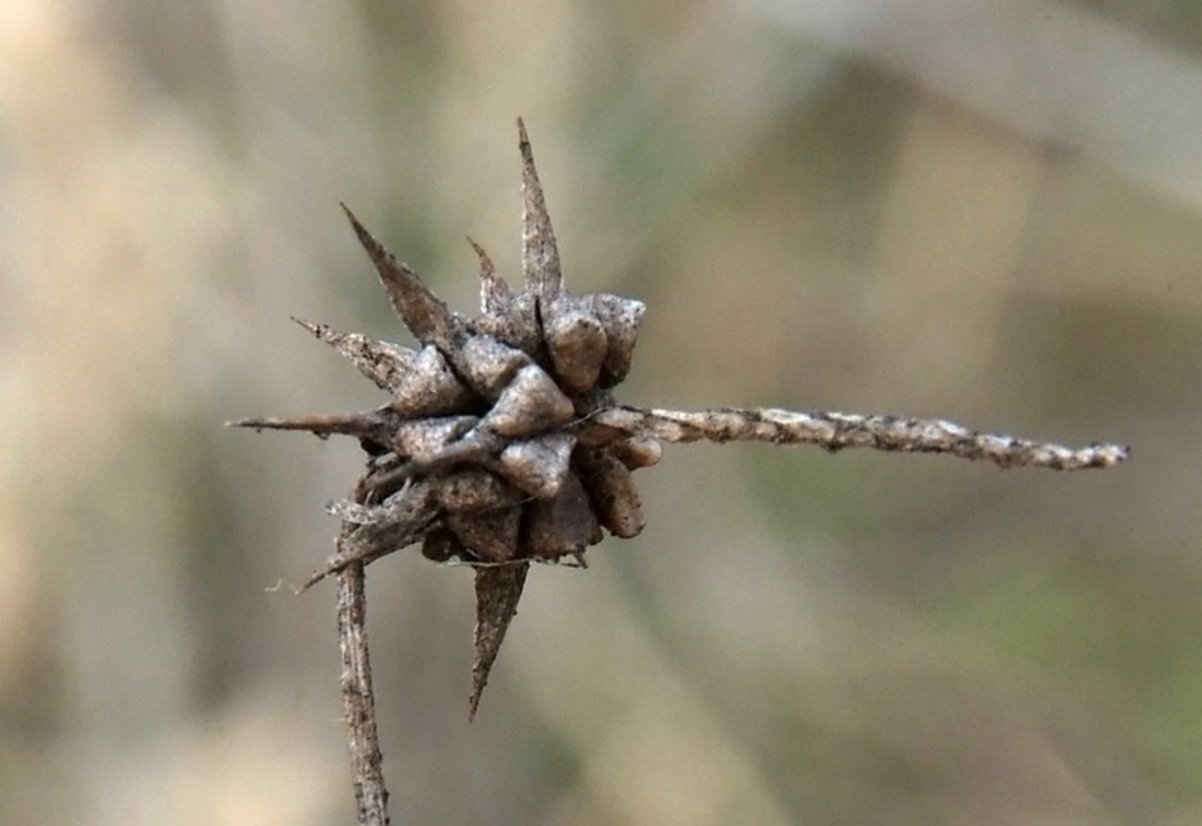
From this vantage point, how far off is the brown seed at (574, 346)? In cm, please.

Estimated at 4 centimeters.

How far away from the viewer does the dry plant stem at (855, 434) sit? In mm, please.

Roughly 43 millimeters.

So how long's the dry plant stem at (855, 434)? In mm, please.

Probably 14 millimeters.

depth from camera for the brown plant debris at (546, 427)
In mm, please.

Looks like 43 millimeters.

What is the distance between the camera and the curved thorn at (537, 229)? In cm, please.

It's roughly 4 centimeters from the lens.

